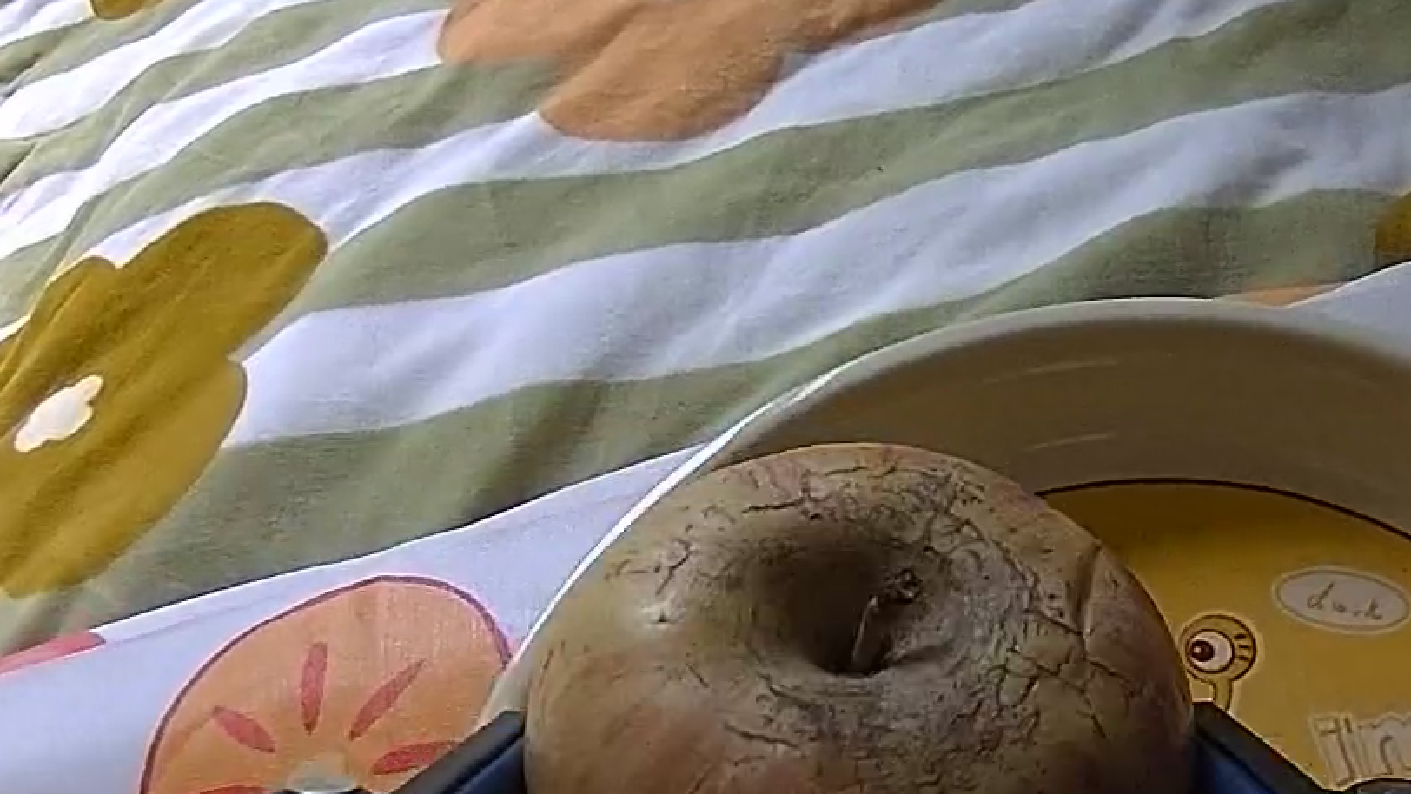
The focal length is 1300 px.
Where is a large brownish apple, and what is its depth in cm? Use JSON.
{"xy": [857, 725], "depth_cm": 11.3}
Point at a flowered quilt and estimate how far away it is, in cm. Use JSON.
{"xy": [374, 169], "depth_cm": 62.3}
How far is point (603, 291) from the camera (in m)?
0.545
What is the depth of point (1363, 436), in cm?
20.7
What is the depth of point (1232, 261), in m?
0.507
